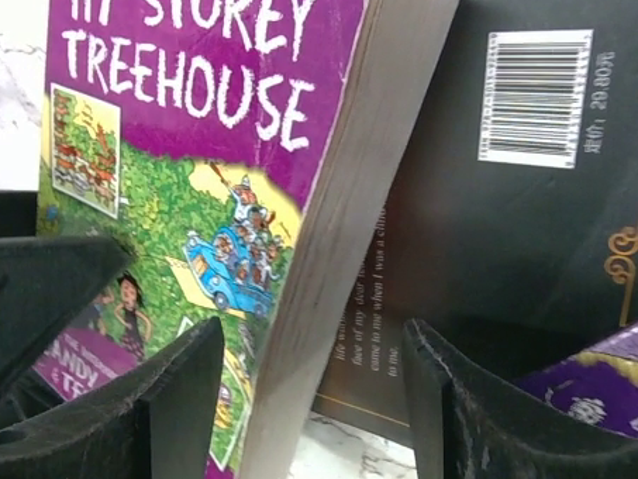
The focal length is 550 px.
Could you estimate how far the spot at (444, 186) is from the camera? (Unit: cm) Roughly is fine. I'd estimate 15 cm.
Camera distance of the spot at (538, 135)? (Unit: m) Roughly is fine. About 0.13 m.
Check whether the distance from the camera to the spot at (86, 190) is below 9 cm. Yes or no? No.
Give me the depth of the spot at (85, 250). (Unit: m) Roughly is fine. About 0.17 m.
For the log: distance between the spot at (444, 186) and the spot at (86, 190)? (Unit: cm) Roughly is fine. ~12 cm
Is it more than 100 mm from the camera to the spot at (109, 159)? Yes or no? Yes.
